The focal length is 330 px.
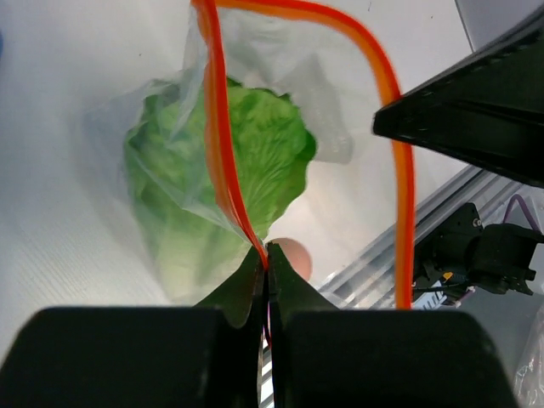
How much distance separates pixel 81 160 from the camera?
33.1cm

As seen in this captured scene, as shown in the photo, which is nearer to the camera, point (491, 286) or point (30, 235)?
point (30, 235)

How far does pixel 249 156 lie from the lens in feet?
0.64

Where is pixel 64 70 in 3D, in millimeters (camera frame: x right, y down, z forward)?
(-206, -135, 322)

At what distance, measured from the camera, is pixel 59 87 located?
321 millimetres

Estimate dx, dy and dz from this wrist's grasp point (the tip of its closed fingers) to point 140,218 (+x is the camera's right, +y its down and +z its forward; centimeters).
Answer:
(-14.0, -0.8, 20.5)

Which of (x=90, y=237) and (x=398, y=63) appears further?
(x=398, y=63)

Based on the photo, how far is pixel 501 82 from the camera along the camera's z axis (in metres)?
0.13

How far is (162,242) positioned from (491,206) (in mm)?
562

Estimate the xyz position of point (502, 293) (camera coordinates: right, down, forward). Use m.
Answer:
(0.295, 0.111, 0.421)

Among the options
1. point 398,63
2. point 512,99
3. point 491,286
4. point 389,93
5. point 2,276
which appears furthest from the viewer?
point 398,63

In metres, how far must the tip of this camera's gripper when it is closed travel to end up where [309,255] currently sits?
0.30

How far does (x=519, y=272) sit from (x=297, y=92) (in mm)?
352

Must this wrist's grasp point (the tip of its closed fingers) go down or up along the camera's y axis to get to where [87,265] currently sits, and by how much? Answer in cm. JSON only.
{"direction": "down", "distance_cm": 4.1}

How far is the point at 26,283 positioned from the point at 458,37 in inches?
27.00

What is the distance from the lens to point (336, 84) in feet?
1.47

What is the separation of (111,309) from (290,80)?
1.397 feet

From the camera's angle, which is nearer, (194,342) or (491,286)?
(194,342)

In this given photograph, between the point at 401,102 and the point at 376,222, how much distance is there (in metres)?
0.35

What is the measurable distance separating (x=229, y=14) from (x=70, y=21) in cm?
16.7

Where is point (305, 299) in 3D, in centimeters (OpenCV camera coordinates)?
(0.8, 2.3, 8.3)

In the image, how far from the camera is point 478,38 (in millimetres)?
556

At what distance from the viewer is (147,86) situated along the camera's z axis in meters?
0.35

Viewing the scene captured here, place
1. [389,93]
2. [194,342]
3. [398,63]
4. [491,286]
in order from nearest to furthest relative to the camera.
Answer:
1. [194,342]
2. [389,93]
3. [491,286]
4. [398,63]

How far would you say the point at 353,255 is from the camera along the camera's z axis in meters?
0.47

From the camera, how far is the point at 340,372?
0.03 m

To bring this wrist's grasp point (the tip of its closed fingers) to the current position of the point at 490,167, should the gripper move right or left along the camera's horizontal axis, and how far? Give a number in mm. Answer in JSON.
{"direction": "right", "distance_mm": 103}
